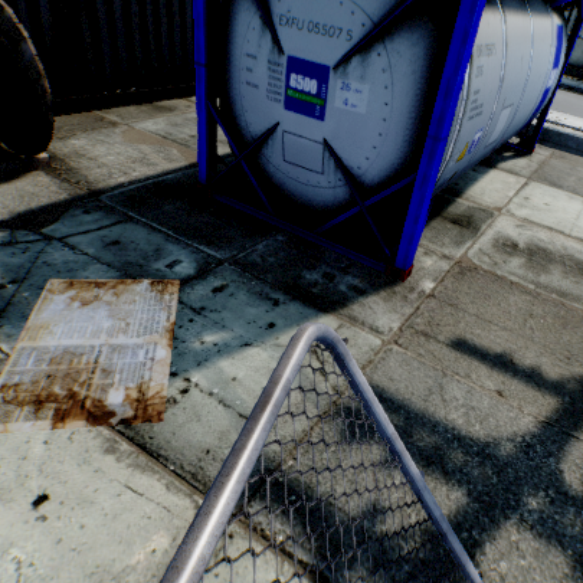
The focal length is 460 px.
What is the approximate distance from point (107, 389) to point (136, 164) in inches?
163

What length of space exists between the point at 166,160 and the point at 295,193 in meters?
2.46

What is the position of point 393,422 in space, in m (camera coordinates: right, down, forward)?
(0.76, 0.95, 3.26)

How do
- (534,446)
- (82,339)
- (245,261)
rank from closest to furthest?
(534,446) → (82,339) → (245,261)

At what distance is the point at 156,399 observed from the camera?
3.31m

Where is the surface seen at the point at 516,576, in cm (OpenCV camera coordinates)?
(126, 160, 242)

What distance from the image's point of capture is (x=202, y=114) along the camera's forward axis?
553 centimetres

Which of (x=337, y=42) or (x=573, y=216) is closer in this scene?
(x=337, y=42)

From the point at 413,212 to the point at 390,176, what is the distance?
457 mm

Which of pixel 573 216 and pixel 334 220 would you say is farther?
pixel 573 216

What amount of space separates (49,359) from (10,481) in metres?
0.98

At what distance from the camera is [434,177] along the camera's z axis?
4231 mm

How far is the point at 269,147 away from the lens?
5198 mm

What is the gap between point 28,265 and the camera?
4.48m

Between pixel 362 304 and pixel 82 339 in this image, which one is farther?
pixel 362 304

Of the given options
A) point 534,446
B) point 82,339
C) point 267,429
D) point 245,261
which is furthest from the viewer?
point 245,261

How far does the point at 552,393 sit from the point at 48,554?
3597mm

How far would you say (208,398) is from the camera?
3.34 meters

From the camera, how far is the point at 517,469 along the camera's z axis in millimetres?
2978

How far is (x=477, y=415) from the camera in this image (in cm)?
336

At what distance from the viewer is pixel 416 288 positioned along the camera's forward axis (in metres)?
4.72

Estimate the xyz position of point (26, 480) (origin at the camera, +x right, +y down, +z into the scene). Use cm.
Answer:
(-146, 106, 278)

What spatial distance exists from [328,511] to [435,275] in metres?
3.05
